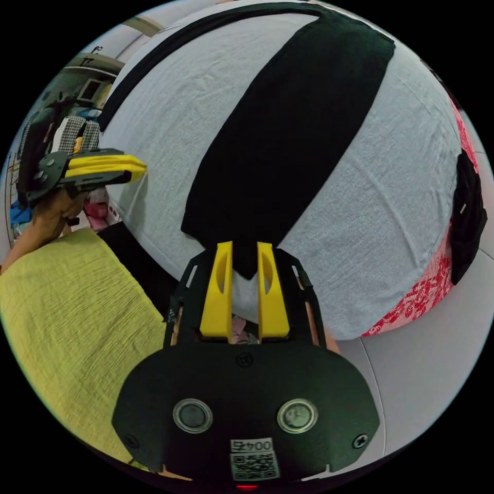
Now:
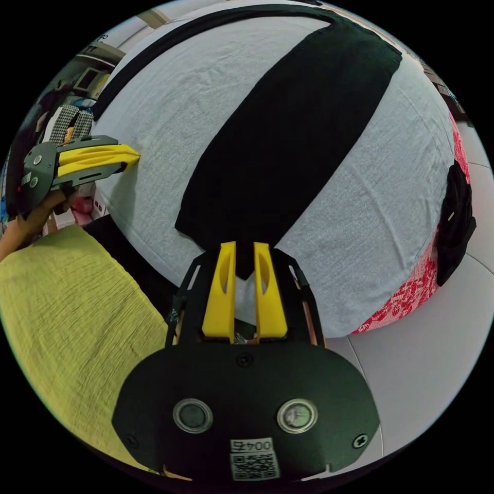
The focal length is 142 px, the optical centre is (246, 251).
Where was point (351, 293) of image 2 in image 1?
[361, 293]
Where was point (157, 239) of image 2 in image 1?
[166, 241]
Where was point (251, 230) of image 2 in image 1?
[254, 230]
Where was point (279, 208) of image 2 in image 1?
[280, 206]
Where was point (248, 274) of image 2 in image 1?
[252, 274]
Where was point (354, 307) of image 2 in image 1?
[365, 309]
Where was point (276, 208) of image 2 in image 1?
[277, 207]
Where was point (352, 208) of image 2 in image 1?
[357, 203]
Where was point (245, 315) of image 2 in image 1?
[252, 315]
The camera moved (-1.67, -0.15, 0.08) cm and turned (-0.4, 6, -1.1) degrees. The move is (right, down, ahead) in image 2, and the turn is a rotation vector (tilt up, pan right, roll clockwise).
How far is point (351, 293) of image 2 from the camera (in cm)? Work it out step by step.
In image 1: (361, 293)
Lens distortion: too large to triangulate
Estimated depth ≈ 20.9 cm
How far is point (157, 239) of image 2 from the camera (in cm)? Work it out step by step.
In image 1: (166, 241)
Lens distortion: too large to triangulate
Estimated depth ≈ 21.5 cm
